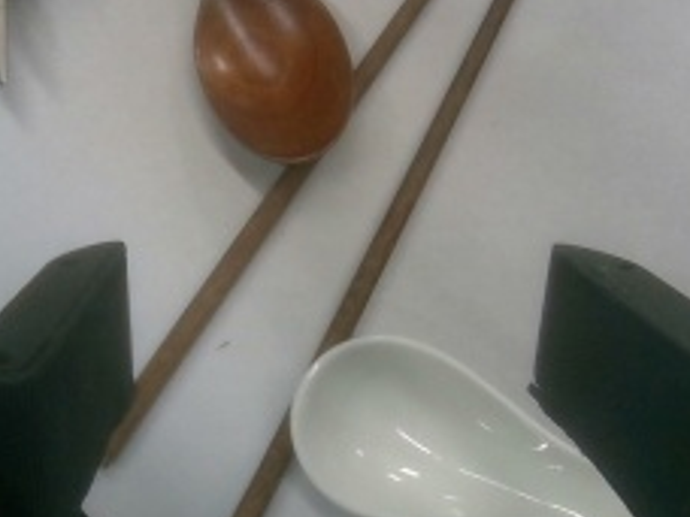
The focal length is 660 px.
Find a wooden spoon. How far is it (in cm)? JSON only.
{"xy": [273, 58], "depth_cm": 17.4}
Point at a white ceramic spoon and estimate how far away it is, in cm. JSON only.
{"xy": [425, 455], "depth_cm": 15.9}
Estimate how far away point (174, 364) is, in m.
0.177
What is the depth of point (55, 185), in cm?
19.3
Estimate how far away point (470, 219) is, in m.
0.180
